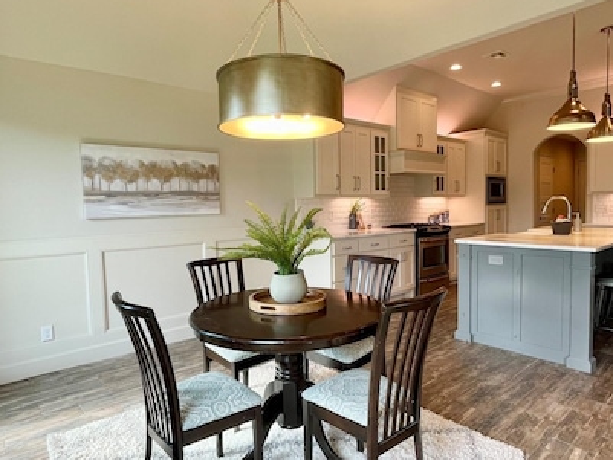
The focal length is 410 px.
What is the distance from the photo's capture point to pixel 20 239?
10.4 ft

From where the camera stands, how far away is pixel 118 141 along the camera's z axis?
3.58m

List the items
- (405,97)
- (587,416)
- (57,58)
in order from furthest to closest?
(405,97) > (57,58) > (587,416)

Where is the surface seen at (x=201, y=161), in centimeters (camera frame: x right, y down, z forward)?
(-104, -68, 406)

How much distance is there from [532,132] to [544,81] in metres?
1.00

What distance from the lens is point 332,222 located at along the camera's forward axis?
5351 mm

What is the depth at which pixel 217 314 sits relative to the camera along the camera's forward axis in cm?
209

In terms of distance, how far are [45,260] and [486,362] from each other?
3.65m

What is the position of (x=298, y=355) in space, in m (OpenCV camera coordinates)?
(-0.04, 0.67, 2.22)

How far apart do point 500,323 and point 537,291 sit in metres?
0.46

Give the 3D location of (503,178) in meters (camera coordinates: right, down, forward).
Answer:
(3.40, -0.91, 7.11)

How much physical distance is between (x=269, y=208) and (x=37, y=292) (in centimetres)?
235

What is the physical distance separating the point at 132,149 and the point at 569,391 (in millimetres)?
3879

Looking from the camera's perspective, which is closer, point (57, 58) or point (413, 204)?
point (57, 58)

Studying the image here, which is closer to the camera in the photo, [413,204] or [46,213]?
[46,213]

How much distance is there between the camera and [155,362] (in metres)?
1.62

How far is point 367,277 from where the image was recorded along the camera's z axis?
281cm

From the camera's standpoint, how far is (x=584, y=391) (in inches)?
112

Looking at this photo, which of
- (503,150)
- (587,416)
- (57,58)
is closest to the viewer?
(587,416)

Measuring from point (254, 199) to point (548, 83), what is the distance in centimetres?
483

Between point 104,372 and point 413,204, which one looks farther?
point 413,204

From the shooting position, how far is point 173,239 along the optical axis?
395cm

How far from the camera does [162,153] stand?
3803 millimetres
